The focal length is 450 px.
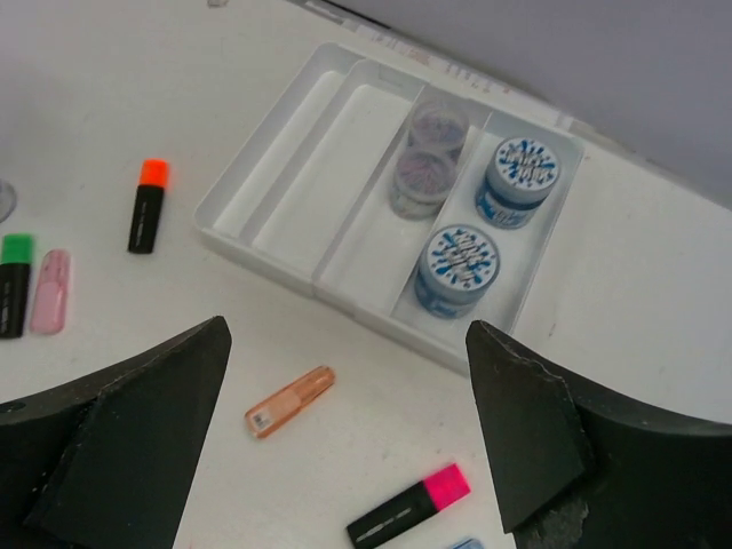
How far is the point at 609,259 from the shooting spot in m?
0.457

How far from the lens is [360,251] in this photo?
451 millimetres

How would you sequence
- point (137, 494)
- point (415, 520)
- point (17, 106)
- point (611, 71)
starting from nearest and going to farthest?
1. point (137, 494)
2. point (415, 520)
3. point (611, 71)
4. point (17, 106)

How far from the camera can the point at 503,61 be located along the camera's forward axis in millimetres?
541

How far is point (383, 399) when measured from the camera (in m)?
0.403

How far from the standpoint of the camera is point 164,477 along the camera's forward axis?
10.5cm

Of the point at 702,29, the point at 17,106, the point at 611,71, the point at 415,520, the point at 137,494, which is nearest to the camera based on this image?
the point at 137,494

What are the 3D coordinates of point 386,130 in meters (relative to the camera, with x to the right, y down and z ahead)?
(0.022, -0.170, 0.506)

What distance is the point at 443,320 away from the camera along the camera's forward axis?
426 millimetres

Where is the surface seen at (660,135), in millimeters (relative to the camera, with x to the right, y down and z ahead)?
(333, -165, 501)

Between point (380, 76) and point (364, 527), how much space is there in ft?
1.506

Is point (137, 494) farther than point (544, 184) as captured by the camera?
No

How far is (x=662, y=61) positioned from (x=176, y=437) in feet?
1.768

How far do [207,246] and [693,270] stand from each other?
49.8 centimetres

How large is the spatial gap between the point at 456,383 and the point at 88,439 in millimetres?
364

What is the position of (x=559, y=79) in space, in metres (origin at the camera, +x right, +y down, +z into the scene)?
(0.225, -0.235, 0.517)

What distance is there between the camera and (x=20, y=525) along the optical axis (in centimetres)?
6.5

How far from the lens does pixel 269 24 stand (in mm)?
570

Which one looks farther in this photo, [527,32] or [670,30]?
[527,32]

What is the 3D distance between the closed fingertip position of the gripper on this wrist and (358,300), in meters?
0.282

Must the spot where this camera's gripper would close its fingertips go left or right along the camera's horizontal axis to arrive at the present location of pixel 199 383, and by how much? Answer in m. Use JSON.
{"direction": "left", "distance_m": 0.041}

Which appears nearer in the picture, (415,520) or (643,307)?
(415,520)

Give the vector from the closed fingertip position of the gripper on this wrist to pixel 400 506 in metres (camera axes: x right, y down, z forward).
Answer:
(0.034, 0.165, 0.210)

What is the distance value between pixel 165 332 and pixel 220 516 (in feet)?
0.561

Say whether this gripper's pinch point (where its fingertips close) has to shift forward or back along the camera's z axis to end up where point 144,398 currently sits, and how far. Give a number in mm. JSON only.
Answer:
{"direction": "back", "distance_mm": 54}

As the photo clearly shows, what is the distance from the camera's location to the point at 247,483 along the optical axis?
376 mm

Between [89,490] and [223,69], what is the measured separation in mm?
565
